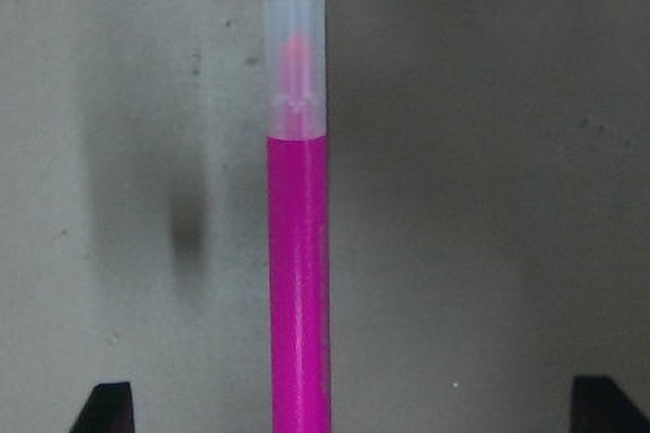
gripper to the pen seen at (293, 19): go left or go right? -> left
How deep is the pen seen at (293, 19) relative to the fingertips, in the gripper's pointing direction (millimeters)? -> 17
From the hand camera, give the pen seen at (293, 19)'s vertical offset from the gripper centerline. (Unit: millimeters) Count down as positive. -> -84
